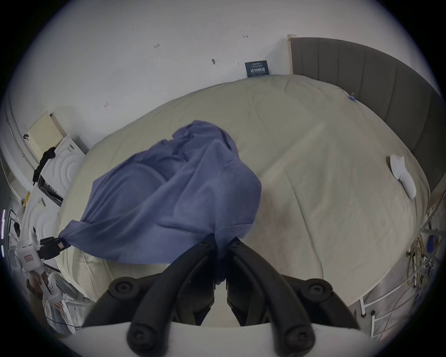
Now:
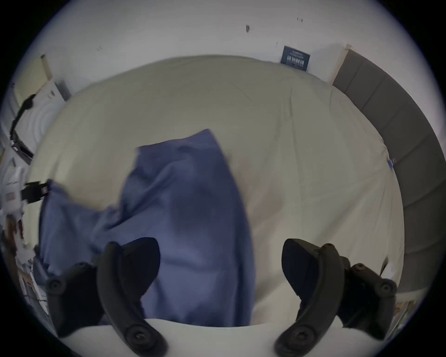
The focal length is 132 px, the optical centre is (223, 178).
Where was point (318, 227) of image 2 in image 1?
[282, 139]
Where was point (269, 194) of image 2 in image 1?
[246, 135]
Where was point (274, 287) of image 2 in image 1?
[266, 170]
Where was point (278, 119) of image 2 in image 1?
[245, 109]
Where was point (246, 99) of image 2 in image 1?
[226, 108]
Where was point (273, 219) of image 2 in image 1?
[251, 142]
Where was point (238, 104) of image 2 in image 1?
[222, 111]
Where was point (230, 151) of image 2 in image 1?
[223, 128]
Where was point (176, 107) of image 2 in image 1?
[190, 123]
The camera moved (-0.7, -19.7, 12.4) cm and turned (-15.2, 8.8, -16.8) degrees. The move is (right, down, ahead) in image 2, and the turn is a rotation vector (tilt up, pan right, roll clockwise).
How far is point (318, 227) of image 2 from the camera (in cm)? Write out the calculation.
In image 1: (282, 139)
Lens distortion: too large to triangulate
Depth by eye ≈ 14.9 cm
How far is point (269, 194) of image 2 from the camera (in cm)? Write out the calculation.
In image 1: (246, 135)
Lens distortion: small
Without the rotation = (246, 135) rotated by (15.2, -8.8, 16.8) degrees = (245, 100)
Parallax in y = 100 - 194 = -94 px
Pixels from centre = 100 - 178 = -78 px
Depth = (focal length · move down - pixels from centre · move ahead) / parallax = (132 · (-19.7) - (-78) · 12.4) / (-94) = (-2600.4 - (-967.2)) / (-94) = -1633.2 / (-94) = 17.4 cm
